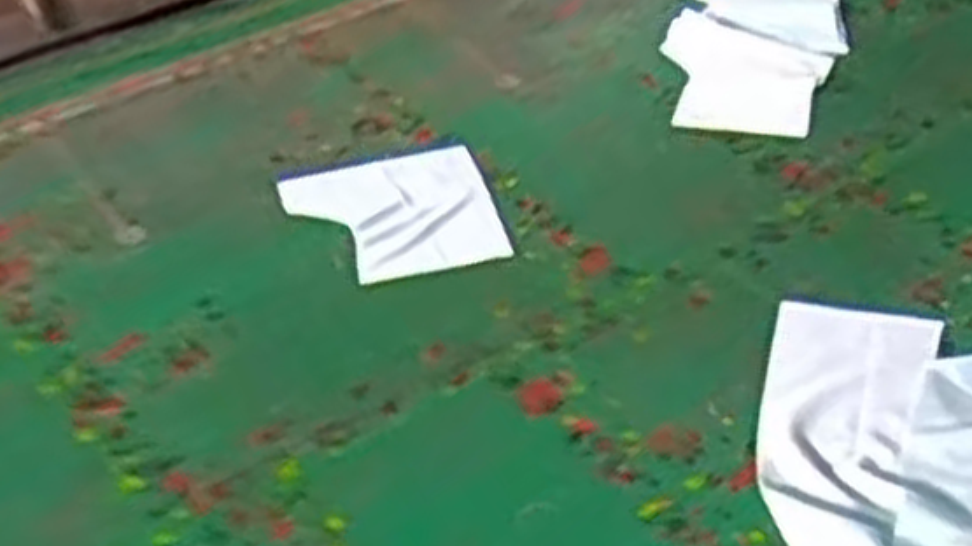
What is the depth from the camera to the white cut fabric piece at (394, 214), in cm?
104.1
